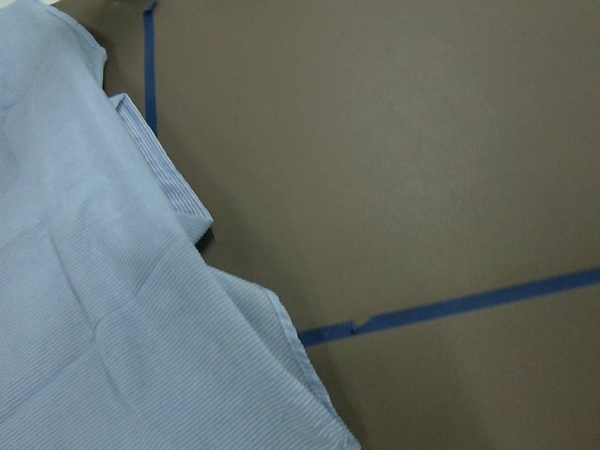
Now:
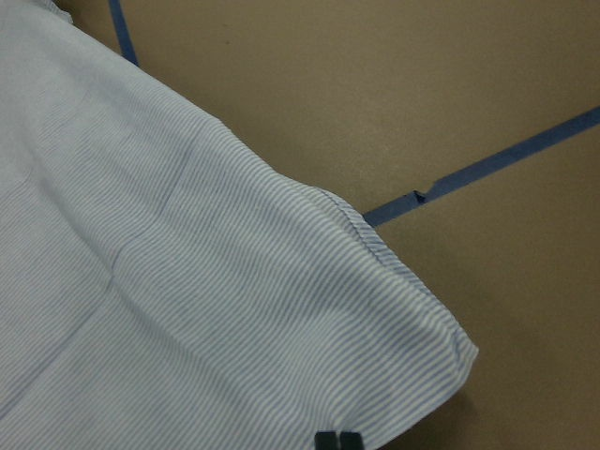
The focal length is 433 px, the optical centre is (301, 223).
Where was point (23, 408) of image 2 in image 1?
[11, 432]
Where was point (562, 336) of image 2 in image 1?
out of view
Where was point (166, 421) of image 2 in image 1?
out of view
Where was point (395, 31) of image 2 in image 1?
[383, 147]
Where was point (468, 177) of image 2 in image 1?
[400, 319]
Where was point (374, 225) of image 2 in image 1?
[308, 344]
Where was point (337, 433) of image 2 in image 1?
out of view
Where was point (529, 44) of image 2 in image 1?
[496, 194]
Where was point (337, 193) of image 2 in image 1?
[288, 305]
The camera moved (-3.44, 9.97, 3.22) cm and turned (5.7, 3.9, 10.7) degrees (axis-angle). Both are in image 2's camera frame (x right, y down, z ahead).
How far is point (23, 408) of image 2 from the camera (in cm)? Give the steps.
In image 1: (11, 432)
Lens distortion: small
Corrected for the turn = (11, 432) rotated by (-5.7, -3.9, -10.7) degrees = (0, 560)
Shift in y = 560 - 408 = 152 px
Pixels from centre = 560 - 223 = 337 px
Depth = (focal length · move down - pixels from centre · move ahead) / shift = (433 · 9.97 - 337 · 3.22) / 152 = (4317.01 - 1085.14) / 152 = 3231.87 / 152 = 21.3 cm
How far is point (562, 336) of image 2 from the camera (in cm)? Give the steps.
In image 1: out of view, so can't triangulate
Estimated depth ≈ 18.8 cm
